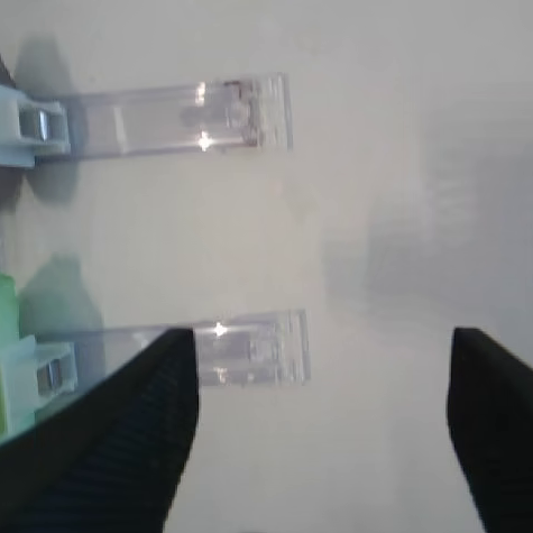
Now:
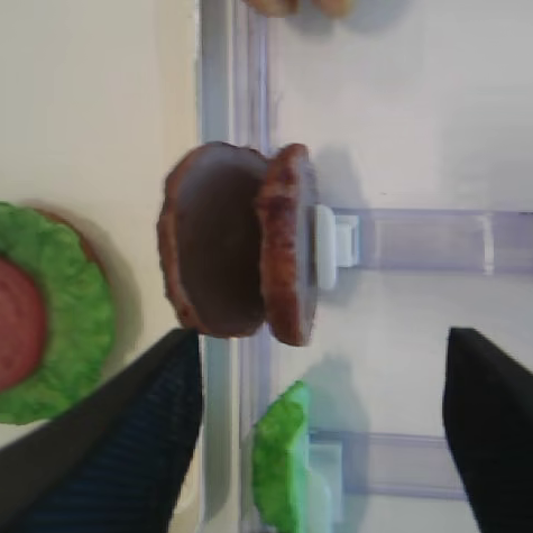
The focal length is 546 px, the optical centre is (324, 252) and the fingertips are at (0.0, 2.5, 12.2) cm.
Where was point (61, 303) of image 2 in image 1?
out of view
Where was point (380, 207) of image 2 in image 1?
[90, 92]
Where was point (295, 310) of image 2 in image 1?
out of view
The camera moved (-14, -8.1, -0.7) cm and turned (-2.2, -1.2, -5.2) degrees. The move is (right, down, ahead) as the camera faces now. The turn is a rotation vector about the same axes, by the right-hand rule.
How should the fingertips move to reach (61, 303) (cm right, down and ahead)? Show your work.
Same point in image 1: out of view, so can't triangulate
Depth ≈ 29.1 cm
Right of the camera = (x − centre x) × depth / focal length = (61 − 324) × 29.1 / 546 = -14.0 cm
Down from the camera = (y − centre y) × depth / focal length = (303 − 252) × 29.1 / 546 = 2.7 cm
From the fingertips = (right, down, depth) − fingertips = (-14.0, 2.7, 29.1) − (0.0, 2.5, 12.2) = (-14.0, 0.2, 16.9) cm
Would the fingertips close on that exact spot? no
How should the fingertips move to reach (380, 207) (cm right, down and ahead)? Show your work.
Same point in image 1: (90, 92)
Lens distortion: small
Corrected for the turn = (90, 92) rotated by (2.2, 1.2, 5.2) degrees = (117, 50)
Shift in x = 117 − 380 = -263 px
Pixels from centre = 117 − 324 = -207 px
Depth = (focal length × move right − pixels from centre × move ahead) / shift = (546 × (-14) − (-207) × (-0.7)) / (-263) = (-7644 − 144.9) / (-263) = -7788.9 / (-263) = 29.6 cm
Right of the camera = (x − centre x) × depth / focal length = (380 − 324) × 29.6 / 546 = 3.0 cm
Down from the camera = (y − centre y) × depth / focal length = (207 − 252) × 29.6 / 546 = -2.4 cm
From the fingertips = (right, down, depth) − fingertips = (3.0, -2.4, 29.6) − (0.0, 2.5, 12.2) = (3.0, -4.9, 17.4) cm
Would the fingertips close on that exact spot? no
